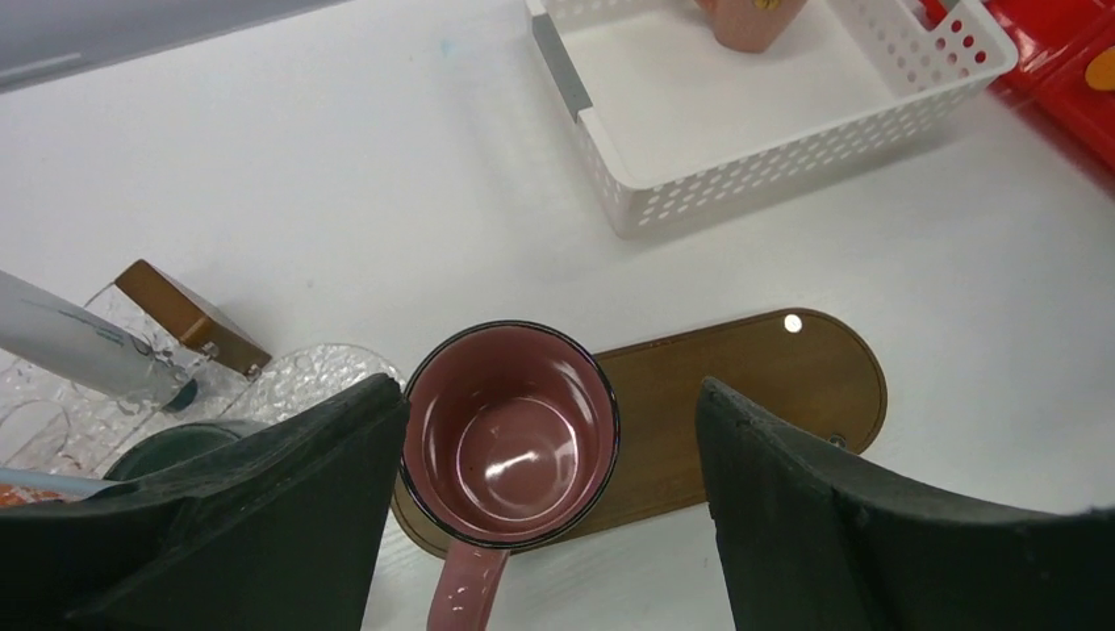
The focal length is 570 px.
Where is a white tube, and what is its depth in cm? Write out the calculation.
Location: (51, 331)
Edges: (74, 381), (103, 321)
Span in the image = √((103 − 74)² + (381 − 321)²) = 67 px
Real span ≈ 3.0 cm
Depth = focal length × real span ÷ span in the image = 570 × 3.0 ÷ 67 = 25.5 cm
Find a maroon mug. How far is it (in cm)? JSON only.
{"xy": [513, 430], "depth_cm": 33.2}
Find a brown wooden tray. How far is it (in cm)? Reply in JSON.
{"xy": [806, 371], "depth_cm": 35.6}
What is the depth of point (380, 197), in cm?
41.2
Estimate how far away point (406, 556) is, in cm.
33.3
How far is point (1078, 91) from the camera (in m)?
0.420
